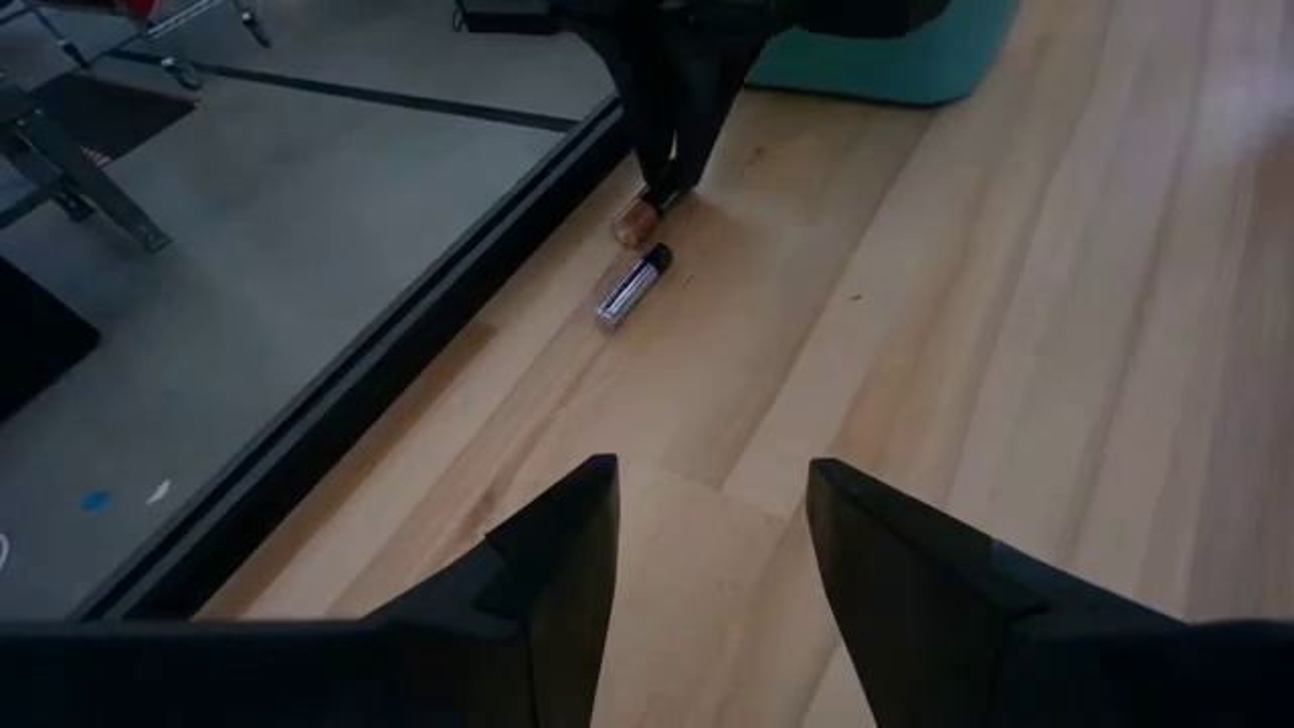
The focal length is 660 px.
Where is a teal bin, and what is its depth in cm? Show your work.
Position in the image: (922, 69)
Endpoints: (759, 86), (1004, 41)
Size in the image = √((1004 - 759)² + (86 - 41)²) = 249 px
Actual size ≈ 11.2 cm
Depth = focal length × actual size / size in the image = 660 × 11.2 / 249 = 29.7 cm
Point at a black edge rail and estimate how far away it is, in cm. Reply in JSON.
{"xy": [209, 536], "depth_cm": 20.9}
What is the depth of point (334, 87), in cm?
261.9
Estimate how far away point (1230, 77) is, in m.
0.272
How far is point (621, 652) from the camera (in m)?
0.175
